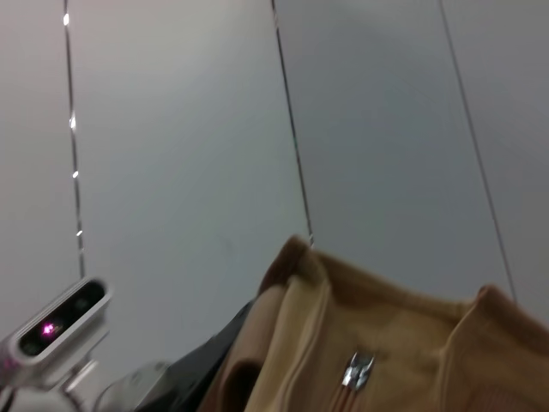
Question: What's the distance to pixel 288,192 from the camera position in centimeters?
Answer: 101.0

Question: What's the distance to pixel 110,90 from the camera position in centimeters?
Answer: 90.3

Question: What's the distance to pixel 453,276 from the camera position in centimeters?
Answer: 72.8

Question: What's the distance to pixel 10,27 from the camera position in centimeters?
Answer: 85.2

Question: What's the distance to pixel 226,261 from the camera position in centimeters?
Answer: 92.6

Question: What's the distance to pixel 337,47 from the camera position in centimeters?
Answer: 91.9

